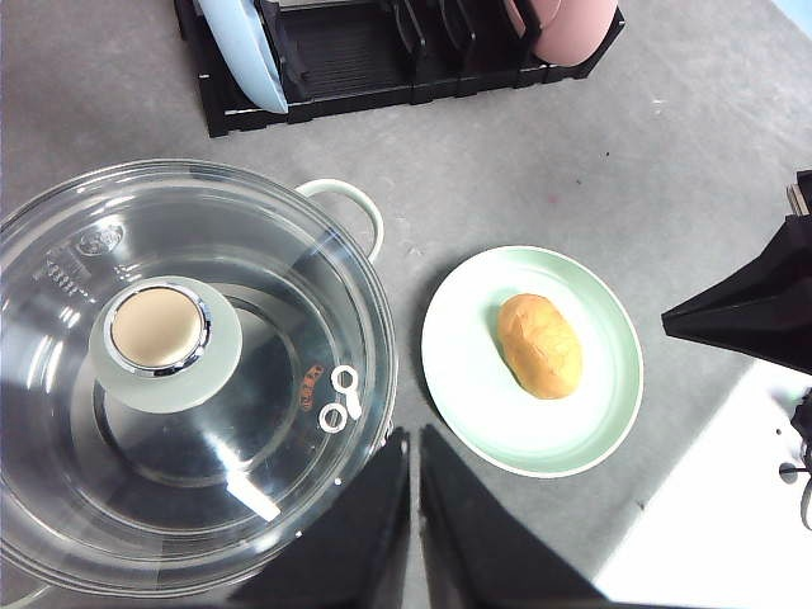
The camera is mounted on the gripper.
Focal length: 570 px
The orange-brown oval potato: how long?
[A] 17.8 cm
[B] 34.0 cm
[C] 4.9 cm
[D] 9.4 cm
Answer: D
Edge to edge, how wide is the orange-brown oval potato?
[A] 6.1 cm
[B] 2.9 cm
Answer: A
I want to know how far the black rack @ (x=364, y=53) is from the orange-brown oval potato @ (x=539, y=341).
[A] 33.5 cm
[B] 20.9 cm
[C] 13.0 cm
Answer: A
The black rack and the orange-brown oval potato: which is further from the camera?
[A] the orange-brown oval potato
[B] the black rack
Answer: B
